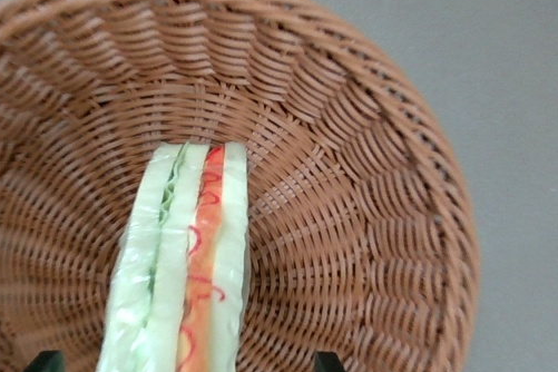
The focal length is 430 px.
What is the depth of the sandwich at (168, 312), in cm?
16.6
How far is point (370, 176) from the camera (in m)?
0.22
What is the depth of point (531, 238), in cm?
24.3
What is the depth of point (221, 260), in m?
0.17
